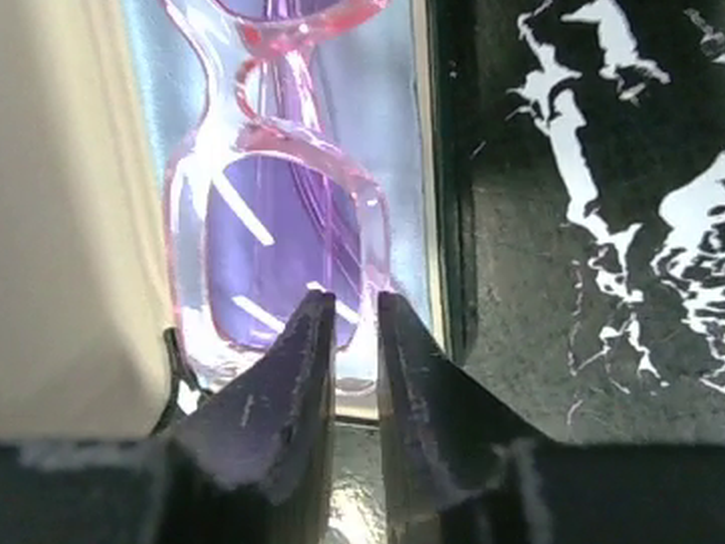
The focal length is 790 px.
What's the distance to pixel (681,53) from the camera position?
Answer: ~0.143m
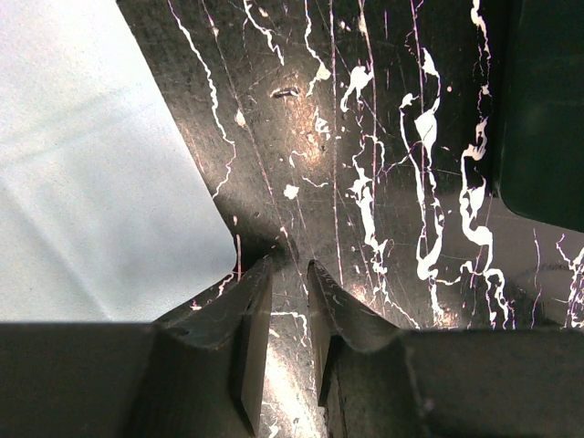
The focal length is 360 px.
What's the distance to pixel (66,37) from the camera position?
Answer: ~0.101m
